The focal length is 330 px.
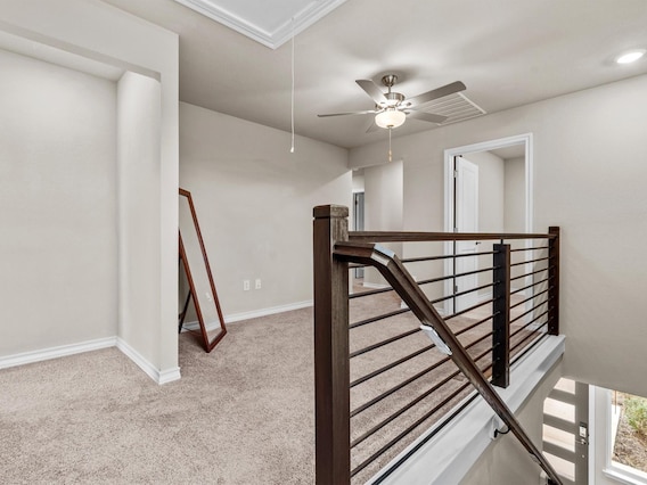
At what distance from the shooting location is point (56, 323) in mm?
2620

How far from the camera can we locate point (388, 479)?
1290 millimetres

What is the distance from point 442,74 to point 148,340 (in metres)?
3.13

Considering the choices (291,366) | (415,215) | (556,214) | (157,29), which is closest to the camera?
(157,29)

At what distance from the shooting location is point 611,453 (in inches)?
186

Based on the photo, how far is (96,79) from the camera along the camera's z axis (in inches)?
110

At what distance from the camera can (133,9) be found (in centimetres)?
192

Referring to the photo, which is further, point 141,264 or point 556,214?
point 556,214

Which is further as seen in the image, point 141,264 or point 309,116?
point 309,116

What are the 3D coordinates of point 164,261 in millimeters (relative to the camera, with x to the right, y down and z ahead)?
(-1061, 126, 2161)

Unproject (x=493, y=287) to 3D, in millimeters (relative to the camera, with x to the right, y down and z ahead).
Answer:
(1066, 283, 2133)

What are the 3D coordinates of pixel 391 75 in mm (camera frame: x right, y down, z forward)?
(556, -1384, 2773)

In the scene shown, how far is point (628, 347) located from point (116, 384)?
4.08 metres

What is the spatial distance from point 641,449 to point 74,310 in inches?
276

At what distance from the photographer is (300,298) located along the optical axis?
14.7ft

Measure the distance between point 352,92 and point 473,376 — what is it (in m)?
2.70

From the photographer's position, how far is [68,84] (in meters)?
2.66

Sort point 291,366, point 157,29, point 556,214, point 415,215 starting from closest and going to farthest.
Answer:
point 157,29
point 291,366
point 556,214
point 415,215

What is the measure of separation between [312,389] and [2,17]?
2.60 m

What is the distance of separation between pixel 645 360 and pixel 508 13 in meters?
2.95

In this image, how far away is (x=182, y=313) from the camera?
10.3 feet

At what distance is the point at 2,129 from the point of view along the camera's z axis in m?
2.35

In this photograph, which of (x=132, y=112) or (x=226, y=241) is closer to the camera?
(x=132, y=112)
